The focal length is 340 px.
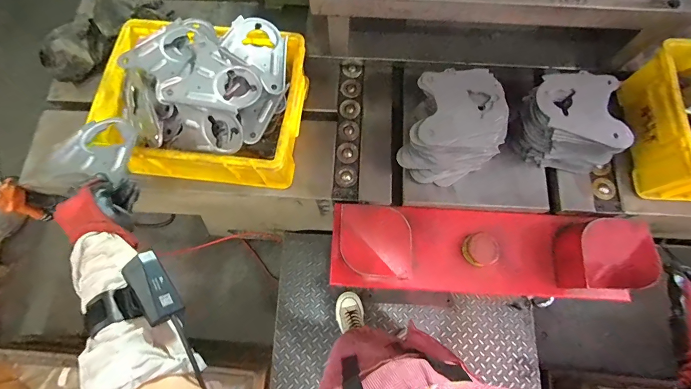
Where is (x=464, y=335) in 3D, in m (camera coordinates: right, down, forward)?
(0.474, 0.562, 1.370)

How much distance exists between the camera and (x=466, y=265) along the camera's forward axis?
26.17 inches

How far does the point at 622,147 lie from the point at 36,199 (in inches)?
44.67

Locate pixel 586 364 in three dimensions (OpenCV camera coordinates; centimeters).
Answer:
(121.4, 85.5, 172.6)

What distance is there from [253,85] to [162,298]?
0.362m

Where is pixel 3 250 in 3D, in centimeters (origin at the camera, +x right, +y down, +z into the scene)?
(-186.5, 30.6, 187.2)

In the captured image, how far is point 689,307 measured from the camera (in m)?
0.424

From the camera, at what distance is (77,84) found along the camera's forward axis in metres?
0.765

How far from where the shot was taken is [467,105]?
1.902ft

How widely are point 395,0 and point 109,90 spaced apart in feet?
1.730

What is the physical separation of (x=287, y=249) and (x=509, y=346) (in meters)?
0.975

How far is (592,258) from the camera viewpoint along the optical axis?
0.573 meters

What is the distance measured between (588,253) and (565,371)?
48.99 inches

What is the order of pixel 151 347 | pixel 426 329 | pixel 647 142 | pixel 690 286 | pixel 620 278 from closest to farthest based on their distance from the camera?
pixel 151 347
pixel 690 286
pixel 620 278
pixel 647 142
pixel 426 329

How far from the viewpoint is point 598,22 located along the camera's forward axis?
624mm

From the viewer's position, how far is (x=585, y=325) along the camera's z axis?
1720mm

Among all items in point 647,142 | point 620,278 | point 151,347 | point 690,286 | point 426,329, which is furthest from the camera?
point 426,329

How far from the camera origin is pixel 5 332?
1816 mm

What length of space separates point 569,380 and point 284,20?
1750mm

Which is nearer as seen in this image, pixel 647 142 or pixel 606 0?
pixel 606 0

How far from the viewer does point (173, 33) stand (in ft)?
1.930

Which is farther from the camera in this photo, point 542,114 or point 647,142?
point 647,142
